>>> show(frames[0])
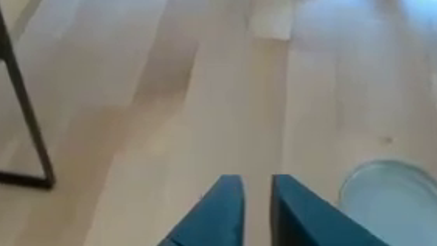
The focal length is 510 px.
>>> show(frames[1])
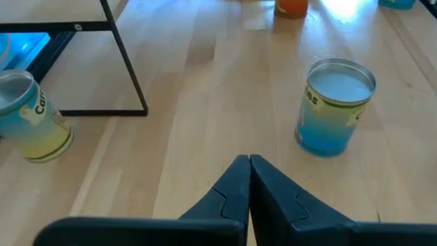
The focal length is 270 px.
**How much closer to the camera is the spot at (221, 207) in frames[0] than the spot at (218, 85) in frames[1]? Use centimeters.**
33.2

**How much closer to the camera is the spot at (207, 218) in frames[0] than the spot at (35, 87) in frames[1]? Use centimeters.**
22.2

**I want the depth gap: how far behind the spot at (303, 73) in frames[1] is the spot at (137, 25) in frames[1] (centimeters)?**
12.4

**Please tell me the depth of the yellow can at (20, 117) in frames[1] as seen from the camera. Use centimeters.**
29.3

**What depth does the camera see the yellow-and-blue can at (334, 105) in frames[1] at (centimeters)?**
26.1

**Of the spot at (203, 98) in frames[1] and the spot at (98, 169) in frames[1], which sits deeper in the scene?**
spot at (203, 98) in frames[1]

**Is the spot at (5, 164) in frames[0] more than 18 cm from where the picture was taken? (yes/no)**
yes

